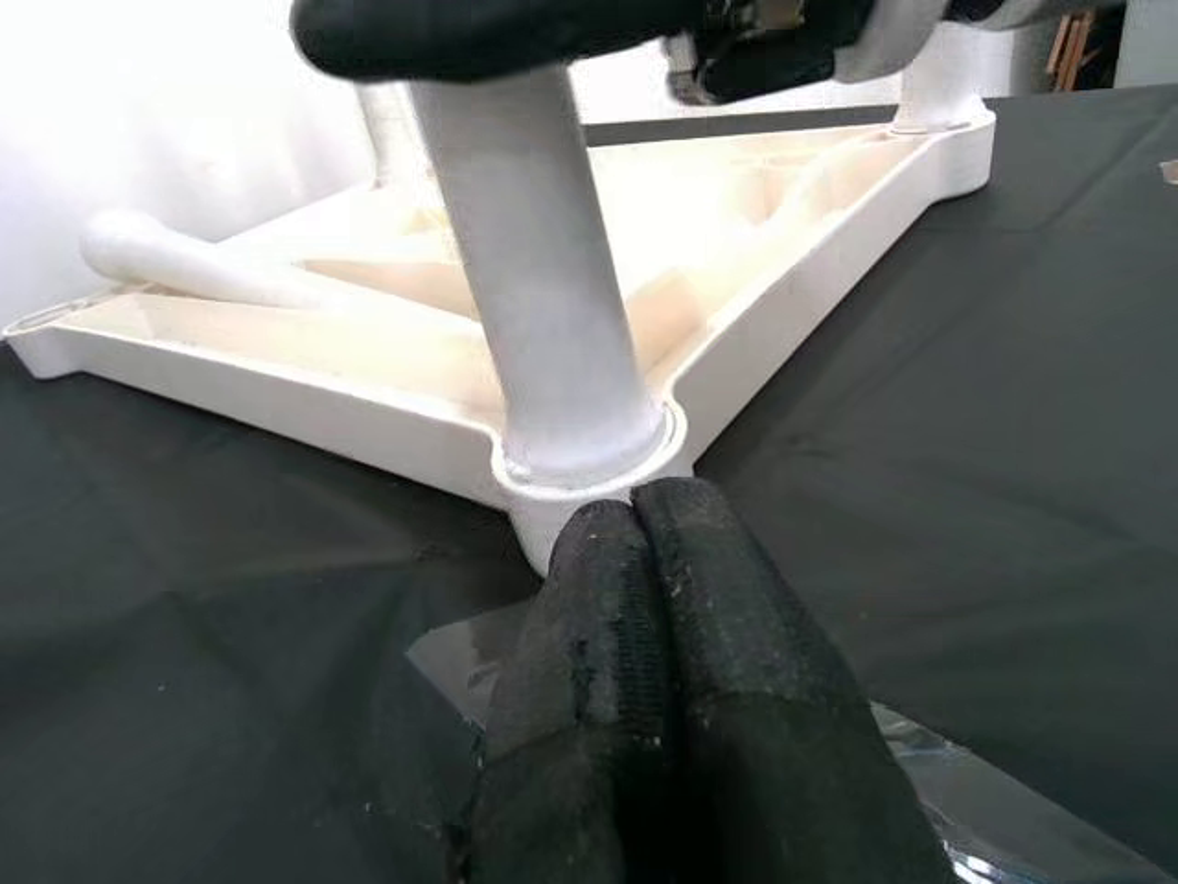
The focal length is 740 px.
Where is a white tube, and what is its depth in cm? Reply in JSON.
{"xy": [505, 142], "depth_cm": 15.2}
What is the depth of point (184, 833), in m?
0.160
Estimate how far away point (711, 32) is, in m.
0.135
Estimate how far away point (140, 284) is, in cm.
46.6
